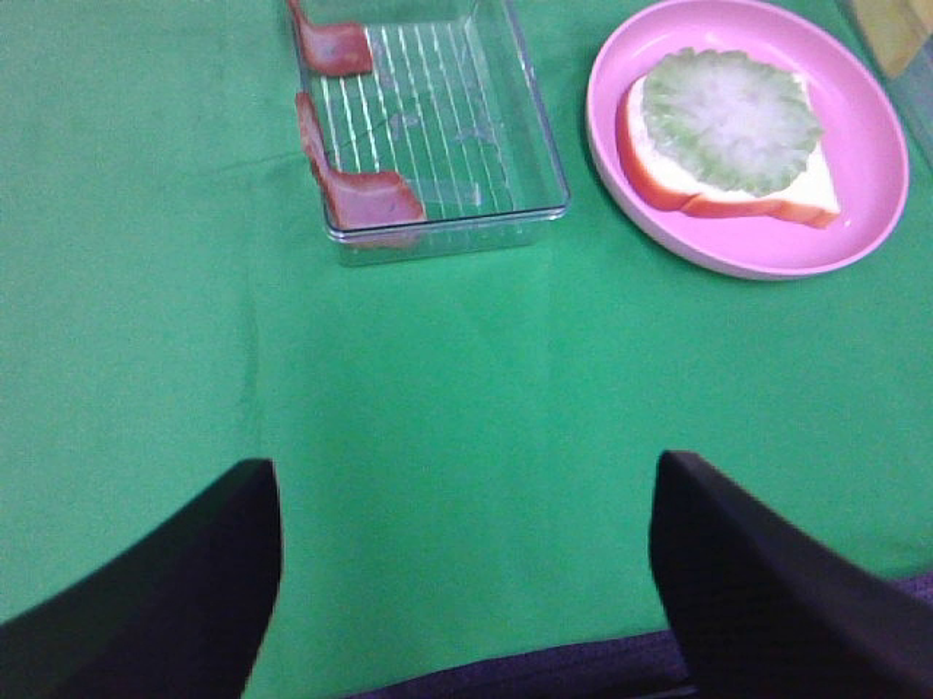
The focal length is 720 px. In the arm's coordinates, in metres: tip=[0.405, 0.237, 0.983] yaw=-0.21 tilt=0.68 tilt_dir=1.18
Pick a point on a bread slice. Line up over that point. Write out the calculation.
Bread slice: at (662, 182)
Where the gripper would land: (377, 529)
Error right in the image ≈ 0.161 m
Error up in the image ≈ 0.204 m
Image right, in the arm's axes = (cos(yaw), sin(yaw)) = (cos(-0.21), sin(-0.21)) = (0.978, -0.208)
Image up, in the arm's axes = (-sin(yaw), cos(yaw)) = (0.208, 0.978)
Move = error right · image right + error up · image up = 0.161 · (0.978, -0.208) + 0.204 · (0.208, 0.978) = (0.200, 0.166) m
Target = tip + move = (0.405, 0.237) + (0.200, 0.166) = (0.605, 0.403) m
Length of the move = √(0.200² + 0.166²) = 0.260 m
Already lined up (within 0.02 m)? 0.260 ≥ 0.02, so no
